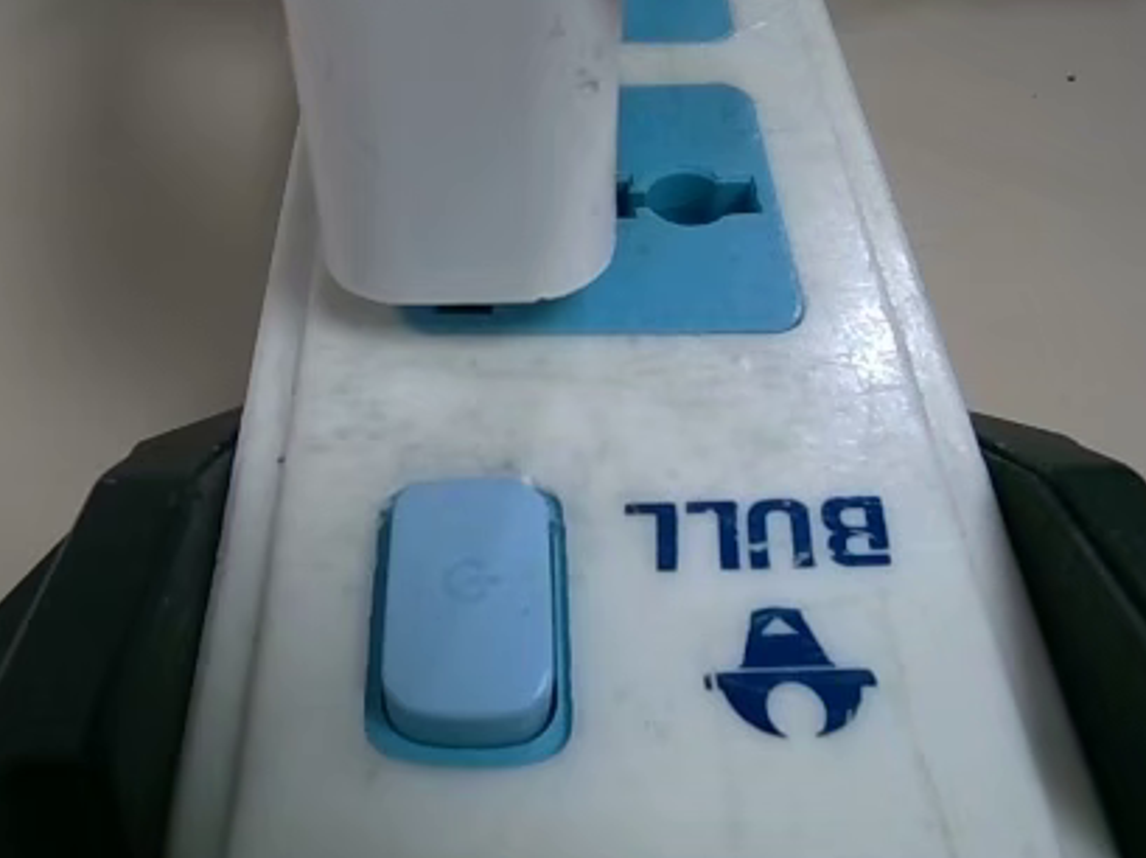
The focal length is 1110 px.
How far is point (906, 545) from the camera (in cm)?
7.7
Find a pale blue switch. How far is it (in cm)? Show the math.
Position in the image: (466, 657)
Edge pixels: (466, 480), (466, 747)
Size in pixels = 747 - 480 = 267 px
Physical size ≈ 1.8 cm
Depth = focal length × physical size / size in pixels = 1110 × 1.8 / 267 = 7.5 cm
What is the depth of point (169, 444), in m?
0.089
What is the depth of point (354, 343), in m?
0.090
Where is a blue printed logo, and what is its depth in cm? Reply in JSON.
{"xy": [785, 651], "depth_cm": 7.2}
